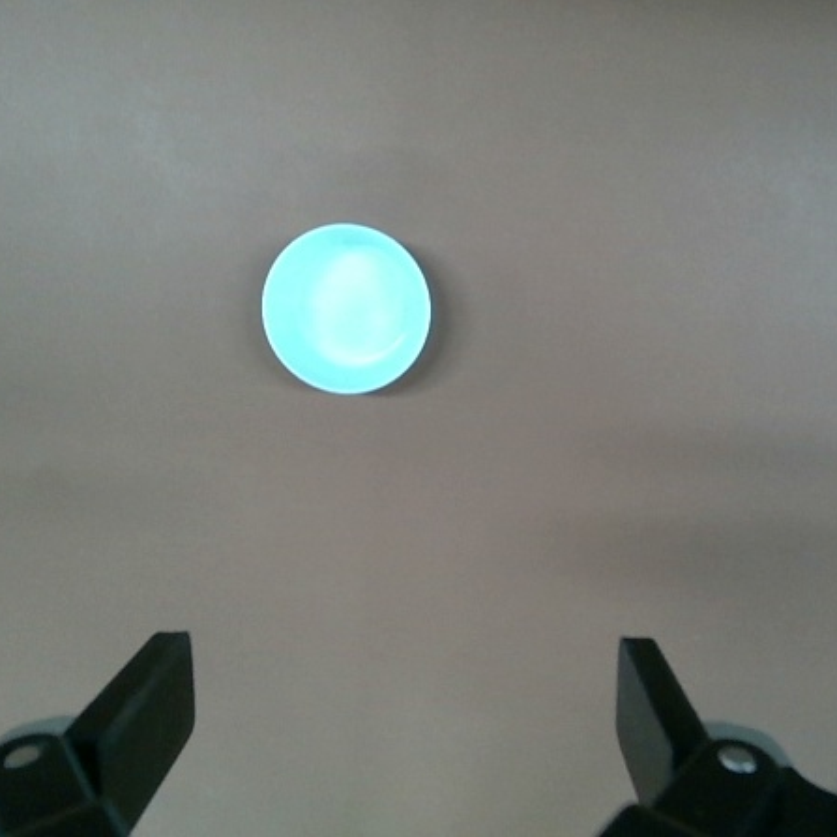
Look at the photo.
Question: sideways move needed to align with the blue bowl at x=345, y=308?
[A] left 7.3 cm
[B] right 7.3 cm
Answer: [A]

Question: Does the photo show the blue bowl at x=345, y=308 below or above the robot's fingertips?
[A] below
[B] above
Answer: [B]

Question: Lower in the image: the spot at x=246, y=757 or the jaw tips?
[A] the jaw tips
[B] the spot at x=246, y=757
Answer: [B]

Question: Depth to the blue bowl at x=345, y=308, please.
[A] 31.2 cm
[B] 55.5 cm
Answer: [B]

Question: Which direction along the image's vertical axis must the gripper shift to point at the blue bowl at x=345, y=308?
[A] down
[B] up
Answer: [B]

